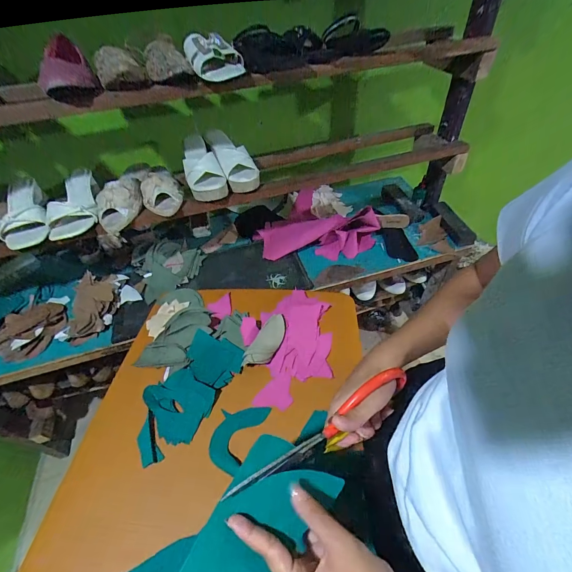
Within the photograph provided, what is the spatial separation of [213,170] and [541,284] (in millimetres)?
699

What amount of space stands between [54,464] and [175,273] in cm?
104.1

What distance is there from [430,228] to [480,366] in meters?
0.92

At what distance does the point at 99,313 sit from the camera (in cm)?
85.8

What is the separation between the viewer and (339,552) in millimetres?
231

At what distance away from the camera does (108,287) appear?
2.952ft

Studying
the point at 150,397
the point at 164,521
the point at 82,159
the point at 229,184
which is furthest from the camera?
the point at 82,159

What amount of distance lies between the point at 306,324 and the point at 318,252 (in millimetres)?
396

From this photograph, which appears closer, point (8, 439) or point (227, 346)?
point (227, 346)

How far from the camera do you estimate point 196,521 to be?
0.44 metres

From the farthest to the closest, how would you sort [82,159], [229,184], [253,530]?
[82,159]
[229,184]
[253,530]

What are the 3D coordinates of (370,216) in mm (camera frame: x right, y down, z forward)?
(269, -220, 967)

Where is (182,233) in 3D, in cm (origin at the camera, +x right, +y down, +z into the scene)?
(-36.6, -18.5, 109.3)

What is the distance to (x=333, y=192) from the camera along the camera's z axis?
3.733 feet

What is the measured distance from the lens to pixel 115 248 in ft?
3.42

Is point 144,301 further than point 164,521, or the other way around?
point 144,301

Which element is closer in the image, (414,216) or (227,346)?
(227,346)

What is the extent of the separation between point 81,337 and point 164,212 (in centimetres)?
41.5

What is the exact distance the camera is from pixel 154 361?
61.5 centimetres

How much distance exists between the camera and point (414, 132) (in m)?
0.93

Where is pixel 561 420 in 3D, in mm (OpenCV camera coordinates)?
(140, 68, 151)

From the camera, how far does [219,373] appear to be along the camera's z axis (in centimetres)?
57.9

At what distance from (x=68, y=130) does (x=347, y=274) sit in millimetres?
908
